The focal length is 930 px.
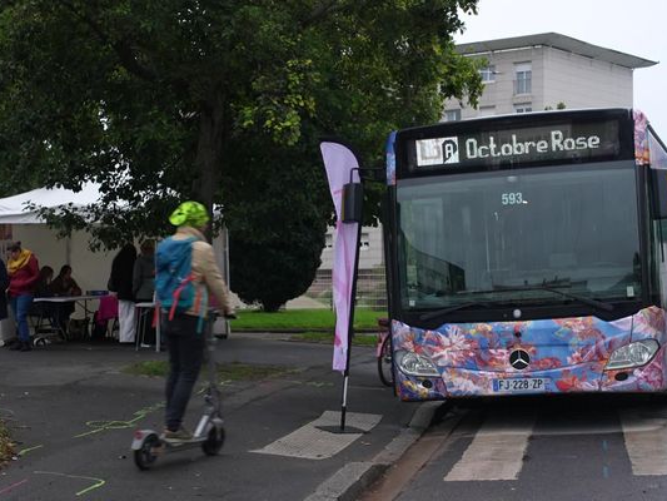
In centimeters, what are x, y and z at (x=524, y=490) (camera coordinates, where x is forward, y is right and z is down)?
(668, 137, 171)

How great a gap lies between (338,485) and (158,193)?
7088mm

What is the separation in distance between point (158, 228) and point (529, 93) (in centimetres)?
5591

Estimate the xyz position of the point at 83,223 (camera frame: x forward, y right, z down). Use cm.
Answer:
(1310, -352, -38)

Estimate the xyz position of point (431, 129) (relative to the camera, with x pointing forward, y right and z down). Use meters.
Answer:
(9.34, 0.97, -1.21)

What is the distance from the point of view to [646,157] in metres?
8.96

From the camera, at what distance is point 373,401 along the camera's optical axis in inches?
441

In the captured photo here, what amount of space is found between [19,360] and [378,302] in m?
14.9

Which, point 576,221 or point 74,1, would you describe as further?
point 74,1

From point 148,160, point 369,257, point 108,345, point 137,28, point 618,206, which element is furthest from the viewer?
point 369,257

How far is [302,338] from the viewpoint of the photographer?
19136 millimetres

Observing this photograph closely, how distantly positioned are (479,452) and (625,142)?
322 cm

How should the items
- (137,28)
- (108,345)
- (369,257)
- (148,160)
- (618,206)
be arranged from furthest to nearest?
1. (369,257)
2. (108,345)
3. (148,160)
4. (137,28)
5. (618,206)

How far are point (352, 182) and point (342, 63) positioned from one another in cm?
472

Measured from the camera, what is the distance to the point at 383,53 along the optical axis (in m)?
13.0

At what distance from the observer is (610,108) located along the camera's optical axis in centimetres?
926

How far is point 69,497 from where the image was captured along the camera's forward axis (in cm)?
628

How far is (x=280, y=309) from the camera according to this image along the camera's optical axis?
28052 millimetres

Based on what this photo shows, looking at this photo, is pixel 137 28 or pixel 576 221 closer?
pixel 576 221

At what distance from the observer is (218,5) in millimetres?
10163

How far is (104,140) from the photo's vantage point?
1277 centimetres

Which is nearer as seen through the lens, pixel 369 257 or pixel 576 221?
pixel 576 221

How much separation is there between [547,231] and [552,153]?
2.56 feet
